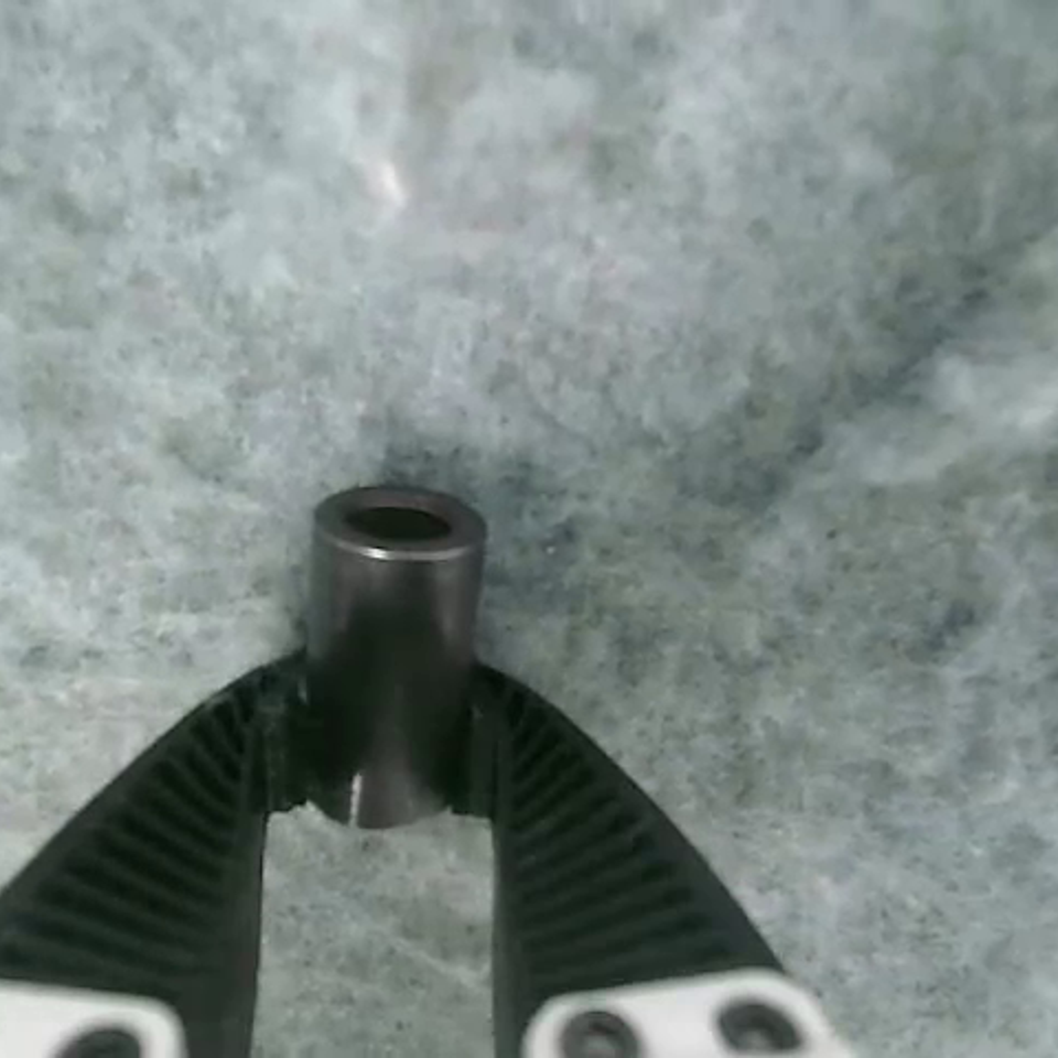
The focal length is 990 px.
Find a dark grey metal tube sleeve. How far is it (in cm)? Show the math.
Position in the image: (391, 640)
Endpoints: (372, 828), (403, 486)
Span in the image = sqrt((403 - 372)**2 + (828 - 486)**2) = 343 px
Physical span ~ 3.9 cm
Distance from the camera = focal length * physical span / span in the image = 990 * 3.9 / 343 = 11.3 cm
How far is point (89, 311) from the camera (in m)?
0.111
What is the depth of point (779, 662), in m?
0.125
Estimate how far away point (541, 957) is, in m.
0.082
